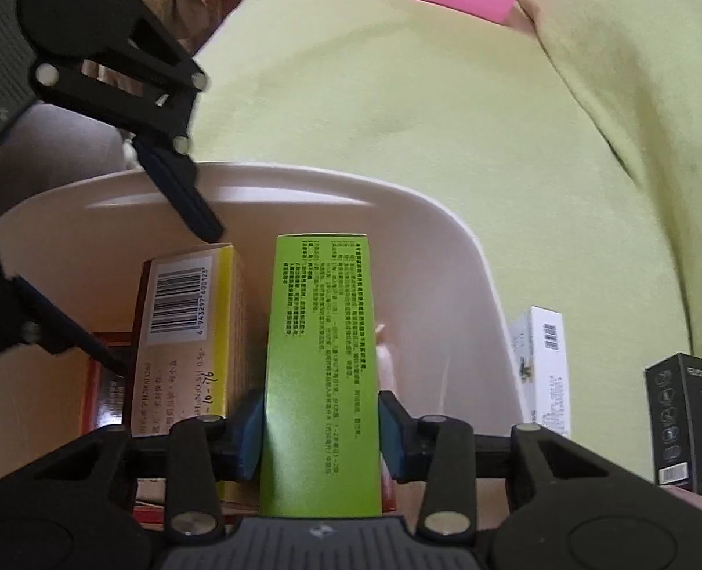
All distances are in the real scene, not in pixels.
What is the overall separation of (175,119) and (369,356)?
10.6 centimetres

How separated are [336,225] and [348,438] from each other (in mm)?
105

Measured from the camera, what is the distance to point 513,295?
0.33m

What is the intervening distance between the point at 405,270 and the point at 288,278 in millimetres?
82

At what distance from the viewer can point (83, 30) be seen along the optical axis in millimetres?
98

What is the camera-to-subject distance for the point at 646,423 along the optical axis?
283 millimetres

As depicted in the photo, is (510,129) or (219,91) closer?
(219,91)

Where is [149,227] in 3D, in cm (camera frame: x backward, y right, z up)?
(-17.8, -9.0, 2.7)

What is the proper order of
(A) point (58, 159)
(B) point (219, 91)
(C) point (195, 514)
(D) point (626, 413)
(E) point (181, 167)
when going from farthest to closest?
1. (B) point (219, 91)
2. (D) point (626, 413)
3. (A) point (58, 159)
4. (E) point (181, 167)
5. (C) point (195, 514)

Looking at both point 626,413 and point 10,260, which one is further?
point 626,413

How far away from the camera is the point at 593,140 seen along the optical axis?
0.50 metres

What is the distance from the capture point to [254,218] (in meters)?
0.19

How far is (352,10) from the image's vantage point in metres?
0.56

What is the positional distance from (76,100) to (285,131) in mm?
287

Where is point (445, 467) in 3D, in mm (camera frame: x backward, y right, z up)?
(-74, 18, -34)

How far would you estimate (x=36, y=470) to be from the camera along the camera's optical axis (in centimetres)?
5.6

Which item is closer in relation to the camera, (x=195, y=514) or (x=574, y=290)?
(x=195, y=514)

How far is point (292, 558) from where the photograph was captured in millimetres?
45

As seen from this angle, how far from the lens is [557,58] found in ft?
1.94

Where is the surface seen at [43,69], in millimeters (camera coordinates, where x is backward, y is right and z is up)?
(-92, -90, 66)

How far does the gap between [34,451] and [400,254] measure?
8.30 inches

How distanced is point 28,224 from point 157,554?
0.18 m

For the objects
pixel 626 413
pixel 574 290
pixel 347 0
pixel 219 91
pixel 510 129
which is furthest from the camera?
pixel 347 0
